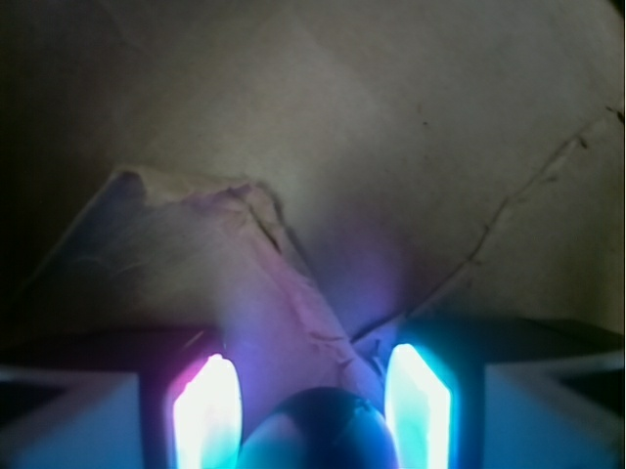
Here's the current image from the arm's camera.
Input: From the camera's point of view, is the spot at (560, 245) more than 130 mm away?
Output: No
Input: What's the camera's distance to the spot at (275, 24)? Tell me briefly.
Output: The range from the camera to the spot at (275, 24) is 59 mm.
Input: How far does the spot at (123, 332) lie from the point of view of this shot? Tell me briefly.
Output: The range from the camera to the spot at (123, 332) is 61 mm.
